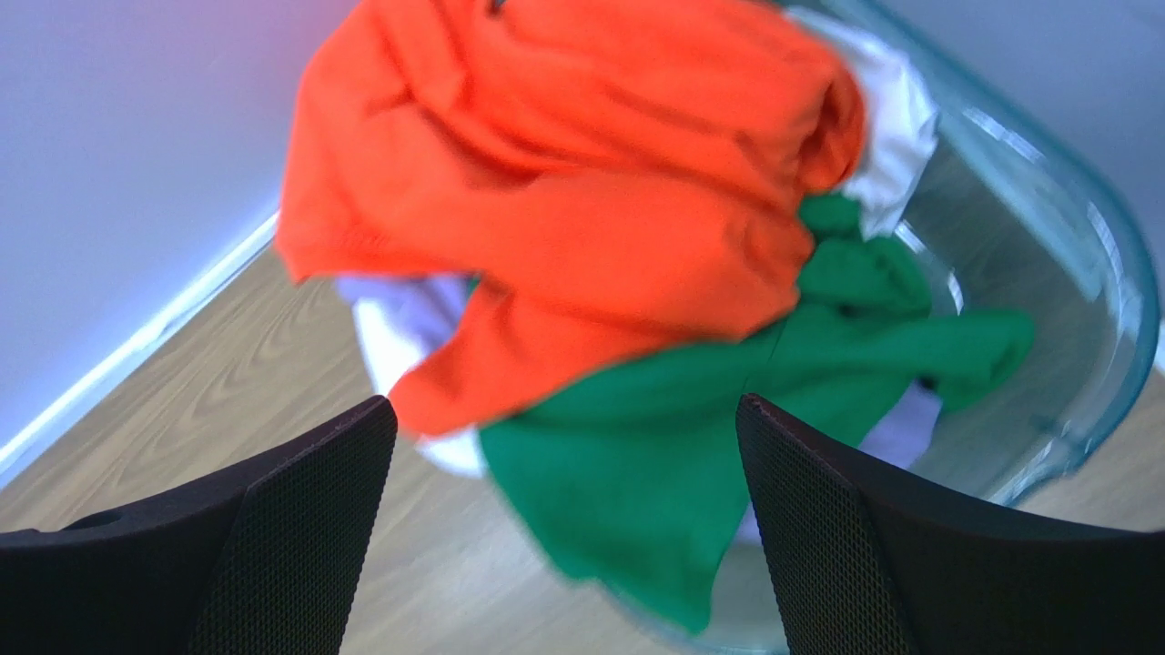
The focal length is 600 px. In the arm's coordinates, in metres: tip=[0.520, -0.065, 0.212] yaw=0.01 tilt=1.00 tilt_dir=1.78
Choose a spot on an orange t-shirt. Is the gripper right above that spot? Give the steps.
Orange t-shirt: pixel (587, 178)
Going straight down, the gripper lands at: (632, 405)
Gap right in the picture ≈ -0.015 m
Gap up in the picture ≈ 0.088 m
Picture right, in the arm's axes = (cos(yaw), sin(yaw)) = (cos(0.01), sin(0.01)) = (1.000, 0.010)
Picture up, in the arm's axes = (-sin(yaw), cos(yaw)) = (-0.010, 1.000)
Move = gap right × picture right + gap up × picture up = -0.015 × (1.000, 0.010) + 0.088 × (-0.010, 1.000) = (-0.016, 0.088) m
New position = tip + move = (0.520, -0.065) + (-0.016, 0.088) = (0.504, 0.023) m
Length of the move = √((-0.016)² + 0.088²) = 0.089 m
Lined up (within 0.02 m)? 0.089 ≥ 0.02, so no
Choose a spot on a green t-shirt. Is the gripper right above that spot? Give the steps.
Green t-shirt: pixel (642, 464)
Going straight down, the gripper lands at: (632, 405)
Gap right in the picture ≈ 0.000 m
Gap up in the picture ≈ -0.023 m
Picture right, in the arm's axes = (cos(yaw), sin(yaw)) = (cos(0.01), sin(0.01)) = (1.000, 0.010)
Picture up, in the arm's axes = (-sin(yaw), cos(yaw)) = (-0.010, 1.000)
Move = gap right × picture right + gap up × picture up = 0.000 × (1.000, 0.010) + (-0.023) × (-0.010, 1.000) = (0.000, -0.023) m
New position = tip + move = (0.520, -0.065) + (0.000, -0.023) = (0.520, -0.088) m
Length of the move = √(0.000² + (-0.023)²) = 0.023 m
Lined up (within 0.02 m)? 0.023 ≥ 0.02, so no
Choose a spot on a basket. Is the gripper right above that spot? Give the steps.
Basket: pixel (1094, 273)
Going straight down, the gripper lands at: (632, 405)
Gap right in the picture ≈ 0.196 m
Gap up in the picture ≈ 0.058 m
Picture right, in the arm's axes = (cos(yaw), sin(yaw)) = (cos(0.01), sin(0.01)) = (1.000, 0.010)
Picture up, in the arm's axes = (-sin(yaw), cos(yaw)) = (-0.010, 1.000)
Move = gap right × picture right + gap up × picture up = 0.196 × (1.000, 0.010) + 0.058 × (-0.010, 1.000) = (0.195, 0.060) m
New position = tip + move = (0.520, -0.065) + (0.195, 0.060) = (0.715, -0.005) m
Length of the move = √(0.195² + 0.060²) = 0.204 m
Lined up (within 0.02 m)? 0.204 ≥ 0.02, so no
